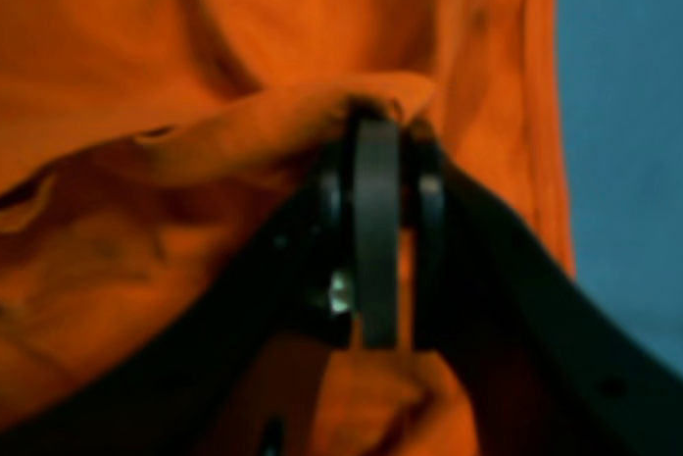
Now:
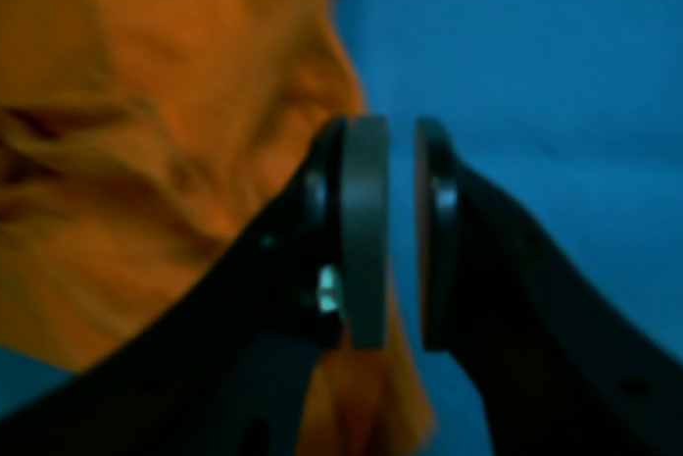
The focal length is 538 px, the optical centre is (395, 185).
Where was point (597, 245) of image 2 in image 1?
hidden
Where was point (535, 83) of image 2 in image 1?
hidden
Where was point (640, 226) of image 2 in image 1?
hidden
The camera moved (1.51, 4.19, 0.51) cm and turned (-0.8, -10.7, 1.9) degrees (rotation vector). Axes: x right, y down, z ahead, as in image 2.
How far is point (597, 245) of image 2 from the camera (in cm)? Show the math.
Match in image 1: hidden, so can't triangulate
Estimated depth ≈ 14.4 cm
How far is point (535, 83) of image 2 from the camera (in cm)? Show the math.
Match in image 1: hidden, so can't triangulate
Estimated depth ≈ 15.0 cm
